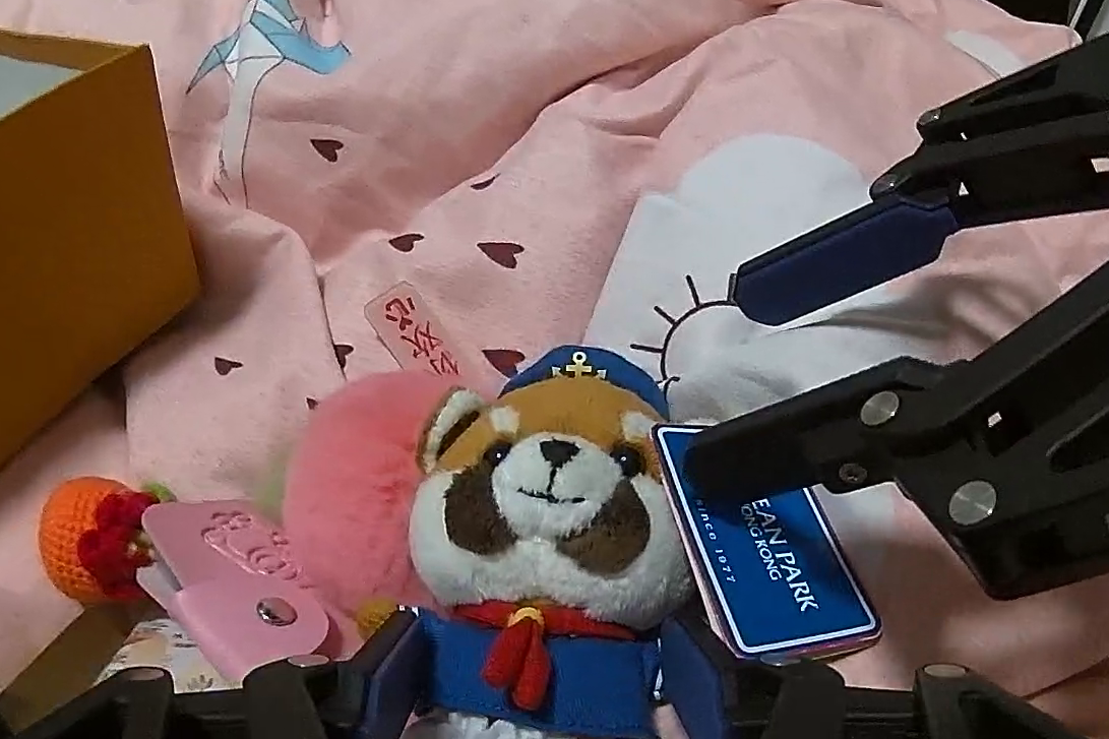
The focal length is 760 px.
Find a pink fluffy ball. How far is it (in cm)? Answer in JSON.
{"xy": [354, 472], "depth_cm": 17.8}
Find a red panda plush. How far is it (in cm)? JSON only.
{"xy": [545, 524], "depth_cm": 13.6}
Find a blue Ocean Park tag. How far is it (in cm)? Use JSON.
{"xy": [780, 563], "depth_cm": 13.5}
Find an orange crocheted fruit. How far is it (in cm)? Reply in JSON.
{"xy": [69, 541], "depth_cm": 18.6}
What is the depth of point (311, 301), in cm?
26.0
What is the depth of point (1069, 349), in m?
0.080
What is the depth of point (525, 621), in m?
0.129
